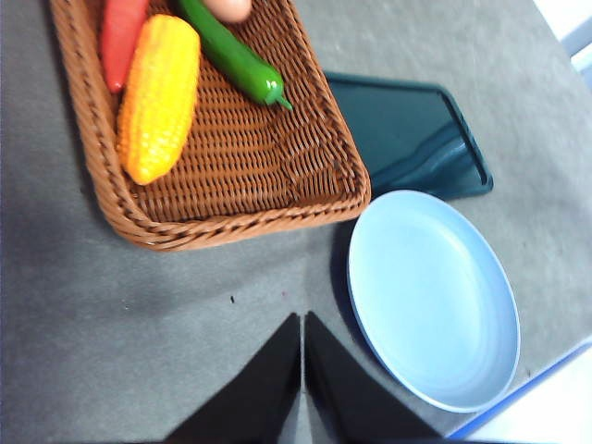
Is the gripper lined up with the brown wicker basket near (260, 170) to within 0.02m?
No.
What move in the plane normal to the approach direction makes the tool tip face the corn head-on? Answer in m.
Left by 0.096m, up by 0.039m.
